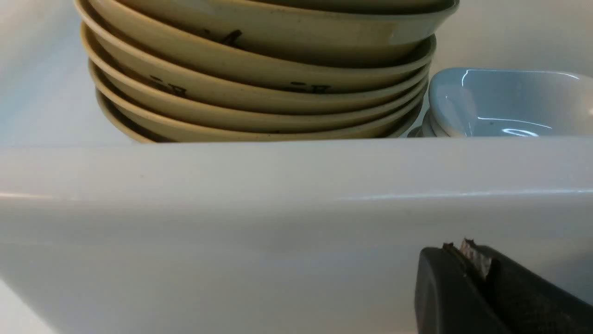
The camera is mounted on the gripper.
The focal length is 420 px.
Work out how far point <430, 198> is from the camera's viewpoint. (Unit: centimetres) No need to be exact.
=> 12 centimetres
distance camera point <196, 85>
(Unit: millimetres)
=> 201 millimetres
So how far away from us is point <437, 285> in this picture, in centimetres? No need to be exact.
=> 10 centimetres
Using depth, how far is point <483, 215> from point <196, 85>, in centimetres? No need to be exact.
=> 14 centimetres
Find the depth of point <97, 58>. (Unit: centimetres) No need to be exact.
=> 23 centimetres
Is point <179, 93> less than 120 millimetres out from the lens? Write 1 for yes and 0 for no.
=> 0
